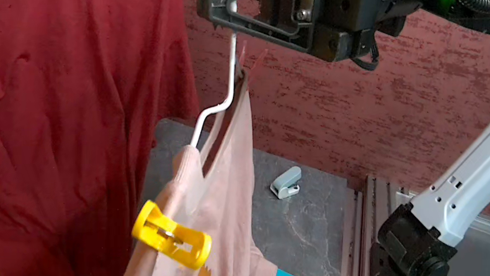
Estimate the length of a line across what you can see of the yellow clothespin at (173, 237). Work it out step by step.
True size: about 3.1 cm
Edges: (138, 216), (207, 257)
Size in the image = sqrt((207 - 138)^2 + (257 - 216)^2) = 80 px
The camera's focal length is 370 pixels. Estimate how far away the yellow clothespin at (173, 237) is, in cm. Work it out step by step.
Distance from the camera = focal length * true size / size in the image = 370 * 3.1 / 80 = 14.3 cm
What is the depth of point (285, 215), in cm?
71.6
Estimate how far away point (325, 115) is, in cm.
84.6
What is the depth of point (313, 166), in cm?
90.6
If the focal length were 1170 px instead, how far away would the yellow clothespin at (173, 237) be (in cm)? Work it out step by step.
Distance from the camera = focal length * true size / size in the image = 1170 * 3.1 / 80 = 45.3 cm
